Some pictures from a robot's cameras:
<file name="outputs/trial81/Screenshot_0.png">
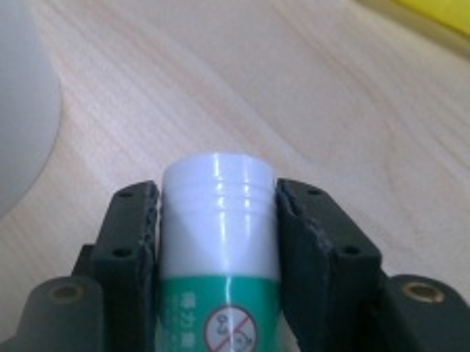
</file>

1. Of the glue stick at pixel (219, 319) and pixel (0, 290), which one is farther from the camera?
pixel (0, 290)
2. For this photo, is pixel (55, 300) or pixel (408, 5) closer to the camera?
pixel (55, 300)
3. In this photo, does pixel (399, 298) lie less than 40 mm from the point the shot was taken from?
no
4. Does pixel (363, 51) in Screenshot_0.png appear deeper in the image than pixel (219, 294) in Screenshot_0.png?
yes
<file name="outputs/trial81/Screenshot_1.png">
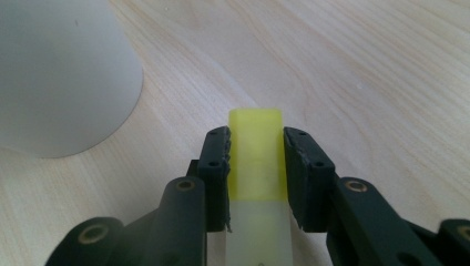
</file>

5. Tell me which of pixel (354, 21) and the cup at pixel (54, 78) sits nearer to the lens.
the cup at pixel (54, 78)
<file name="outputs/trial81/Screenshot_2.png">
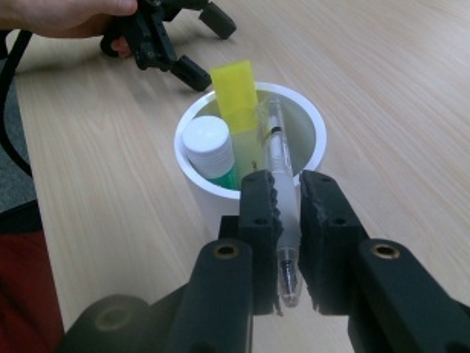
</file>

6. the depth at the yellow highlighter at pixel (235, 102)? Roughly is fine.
198 mm
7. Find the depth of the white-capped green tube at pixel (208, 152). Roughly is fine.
172 mm
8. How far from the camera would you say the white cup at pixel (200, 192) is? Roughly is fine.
179 mm
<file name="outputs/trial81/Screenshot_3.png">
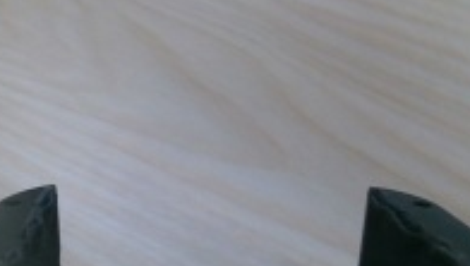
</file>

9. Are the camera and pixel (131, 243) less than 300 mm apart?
yes
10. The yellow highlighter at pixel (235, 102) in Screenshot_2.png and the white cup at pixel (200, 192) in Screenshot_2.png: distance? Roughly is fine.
58 mm
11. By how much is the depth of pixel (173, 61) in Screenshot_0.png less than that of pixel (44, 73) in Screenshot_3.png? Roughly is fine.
27 mm
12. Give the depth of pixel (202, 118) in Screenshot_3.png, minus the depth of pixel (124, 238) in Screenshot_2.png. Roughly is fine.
-111 mm
